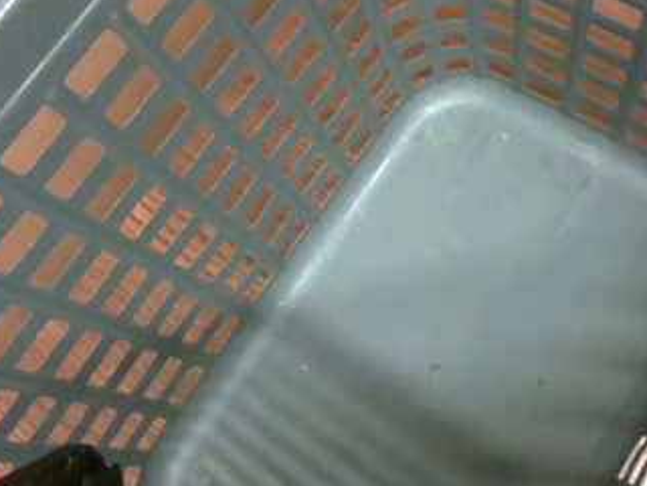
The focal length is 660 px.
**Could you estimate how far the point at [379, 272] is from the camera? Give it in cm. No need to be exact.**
42 centimeters

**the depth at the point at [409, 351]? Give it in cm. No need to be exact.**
40 centimeters

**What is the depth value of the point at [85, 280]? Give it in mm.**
312 millimeters

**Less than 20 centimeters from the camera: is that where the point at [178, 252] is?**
no

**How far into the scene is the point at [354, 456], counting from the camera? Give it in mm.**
391 millimeters

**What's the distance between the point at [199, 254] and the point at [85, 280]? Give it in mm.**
56 millimeters

